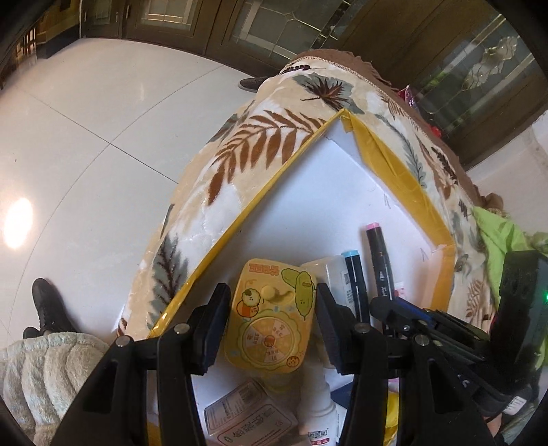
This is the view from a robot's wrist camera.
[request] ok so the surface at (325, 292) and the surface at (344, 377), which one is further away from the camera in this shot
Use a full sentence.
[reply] From the camera's viewpoint, the farther of the surface at (325, 292) and the surface at (344, 377) is the surface at (344, 377).
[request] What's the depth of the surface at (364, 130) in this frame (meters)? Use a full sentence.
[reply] As far as I can tell, the surface at (364, 130) is 0.182 m from the camera.
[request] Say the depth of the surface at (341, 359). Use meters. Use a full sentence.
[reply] The distance between the camera and the surface at (341, 359) comes out to 0.065 m.
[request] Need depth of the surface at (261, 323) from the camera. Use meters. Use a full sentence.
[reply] From the lens, the surface at (261, 323) is about 0.099 m away.
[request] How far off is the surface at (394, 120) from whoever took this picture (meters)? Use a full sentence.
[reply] From the lens, the surface at (394, 120) is about 0.332 m away.
